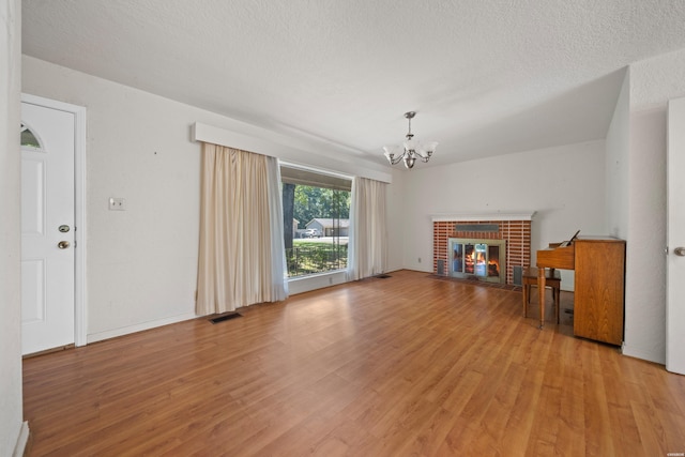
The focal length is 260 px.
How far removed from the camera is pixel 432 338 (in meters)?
2.52

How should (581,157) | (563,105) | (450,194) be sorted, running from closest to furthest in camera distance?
(563,105) → (581,157) → (450,194)

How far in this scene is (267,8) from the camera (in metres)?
1.64

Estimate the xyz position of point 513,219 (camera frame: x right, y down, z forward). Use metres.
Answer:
(3.09, -0.15, 4.73)

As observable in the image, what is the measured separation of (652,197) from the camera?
2092 millimetres

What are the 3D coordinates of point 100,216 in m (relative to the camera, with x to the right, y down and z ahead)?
(-2.26, -0.11, 2.44)

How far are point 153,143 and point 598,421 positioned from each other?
4126 mm

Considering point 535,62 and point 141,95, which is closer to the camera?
point 535,62

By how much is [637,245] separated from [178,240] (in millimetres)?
4331

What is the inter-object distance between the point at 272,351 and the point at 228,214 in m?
1.74

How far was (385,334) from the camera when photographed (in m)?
2.62

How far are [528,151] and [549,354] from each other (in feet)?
12.4

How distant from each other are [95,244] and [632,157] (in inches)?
187

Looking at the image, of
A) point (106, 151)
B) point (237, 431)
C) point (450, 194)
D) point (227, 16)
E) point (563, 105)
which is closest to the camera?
point (237, 431)

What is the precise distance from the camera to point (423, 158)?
3.21 meters

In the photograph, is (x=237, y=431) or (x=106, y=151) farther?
(x=106, y=151)

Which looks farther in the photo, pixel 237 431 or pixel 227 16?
pixel 227 16

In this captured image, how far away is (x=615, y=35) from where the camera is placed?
1.84 metres

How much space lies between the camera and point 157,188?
109 inches

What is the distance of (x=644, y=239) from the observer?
83.6 inches

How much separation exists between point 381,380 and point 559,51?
9.22 ft

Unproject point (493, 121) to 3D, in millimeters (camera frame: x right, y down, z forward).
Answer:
(1941, -1371, 3354)

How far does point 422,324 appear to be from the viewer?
9.40ft
